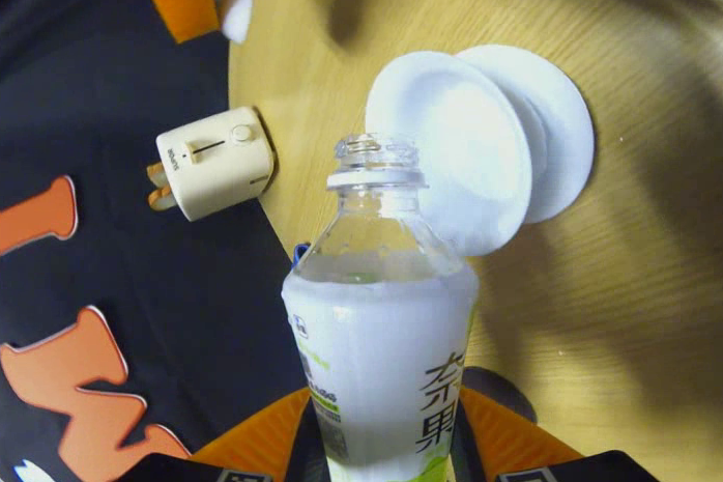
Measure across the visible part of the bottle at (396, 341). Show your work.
Real size ≈ 4.9 cm
Opposite edges: (291, 326), (464, 351)
Apparent size = √((464 - 291)² + (351 - 326)²) = 175 px
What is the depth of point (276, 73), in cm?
31.1
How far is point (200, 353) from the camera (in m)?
0.530
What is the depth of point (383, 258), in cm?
8.6
